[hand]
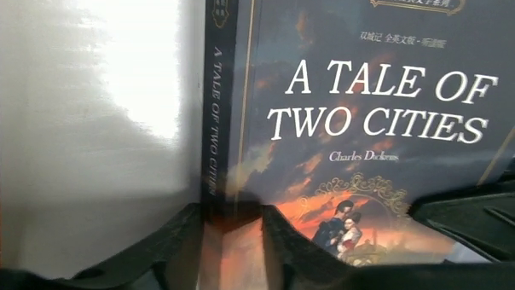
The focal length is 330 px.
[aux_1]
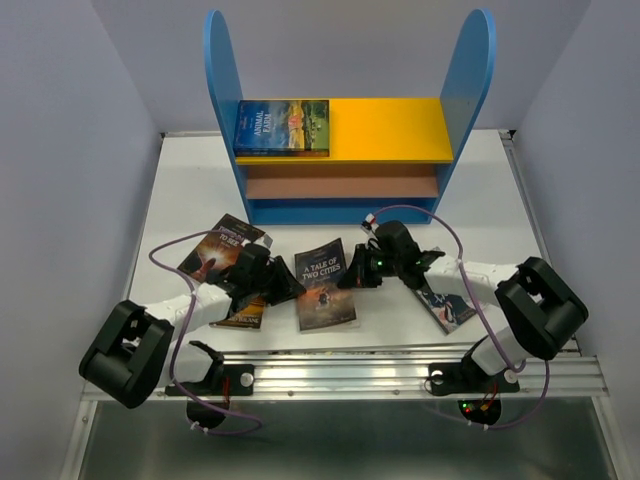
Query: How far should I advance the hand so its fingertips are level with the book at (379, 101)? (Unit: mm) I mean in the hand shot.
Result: 27 mm
